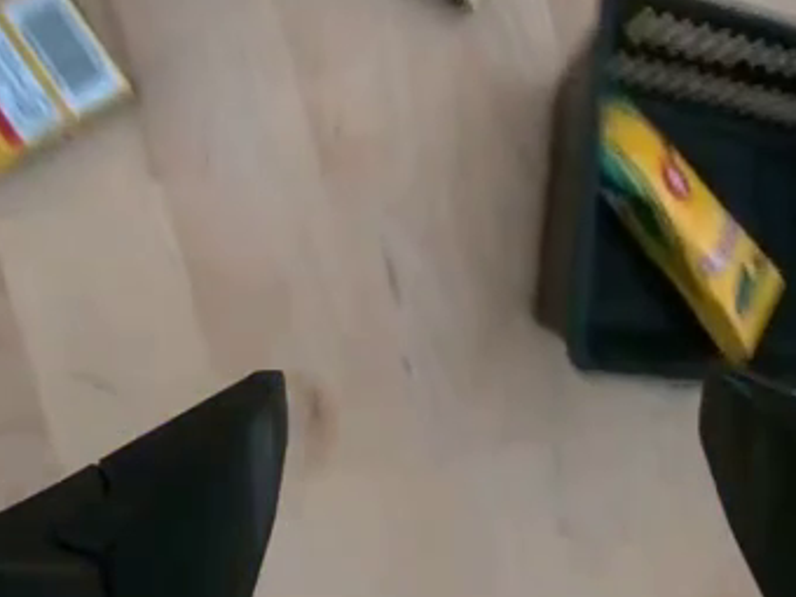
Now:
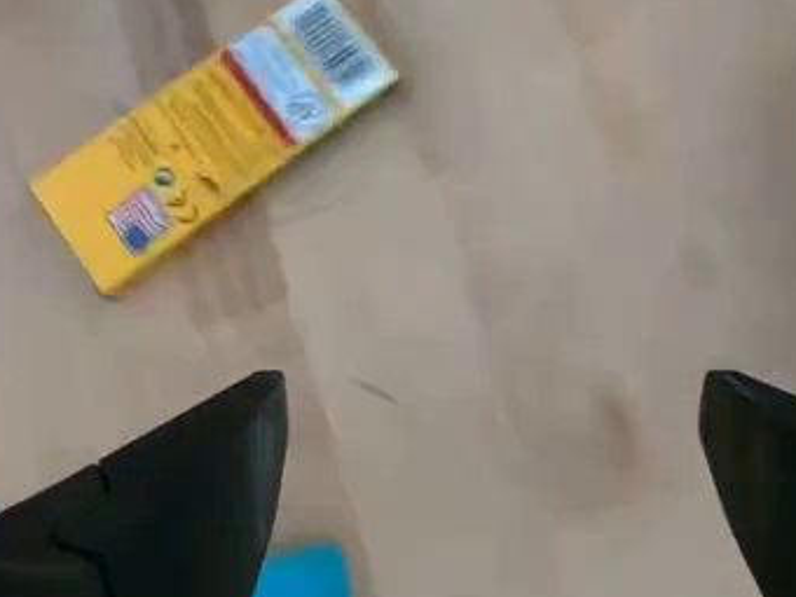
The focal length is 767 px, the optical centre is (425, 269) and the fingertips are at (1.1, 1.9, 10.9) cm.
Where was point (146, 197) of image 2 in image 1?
out of view
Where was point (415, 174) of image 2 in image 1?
[143, 179]
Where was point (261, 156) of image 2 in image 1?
out of view
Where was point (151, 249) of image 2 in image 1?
out of view
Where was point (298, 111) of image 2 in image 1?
[23, 109]
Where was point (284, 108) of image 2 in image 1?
[8, 105]
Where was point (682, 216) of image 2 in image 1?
[382, 232]
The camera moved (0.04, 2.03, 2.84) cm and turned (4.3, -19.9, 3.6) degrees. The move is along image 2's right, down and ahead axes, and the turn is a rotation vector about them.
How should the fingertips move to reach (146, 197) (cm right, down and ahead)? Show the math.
In image 1: out of view, so can't triangulate
Estimated depth ≈ 20.5 cm
Right of the camera = (x − centre x) × depth / focal length = (146 − 425) × 20.5 / 767 = -7.5 cm
Down from the camera = (y − centre y) × depth / focal length = (197 − 269) × 20.5 / 767 = -1.9 cm
From the fingertips = (right, down, depth) − fingertips = (-7.5, -1.9, 20.5) − (1.1, 1.9, 10.9) = (-8.6, -3.8, 9.6) cm
Is that point where the fingertips would close? no
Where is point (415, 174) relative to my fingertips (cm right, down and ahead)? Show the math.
In image 1: (143, 179)
Lens distortion: small
With the camera's turn undone = (143, 179) rotated by (-4.3, 19.9, -3.6) degrees = (419, 250)
Parallax in y = 250 − 174 = 76 px
Pixels from centre = 250 − 269 = -19 px
Depth = (focal length × move down − pixels from centre × move ahead) / parallax = (767 × 2.03 − (-19) × 2.84) / 76 = (1557.01 − (-53.96)) / 76 = 1610.97 / 76 = 21.2 cm
Right of the camera = (x − centre x) × depth / focal length = (415 − 425) × 21.2 / 767 = -0.3 cm
Down from the camera = (y − centre y) × depth / focal length = (174 − 269) × 21.2 / 767 = -2.6 cm
From the fingertips = (right, down, depth) − fingertips = (-0.3, -2.6, 21.2) − (1.1, 1.9, 10.9) = (-1.4, -4.5, 10.3) cm
Is that point where the fingertips would close? no
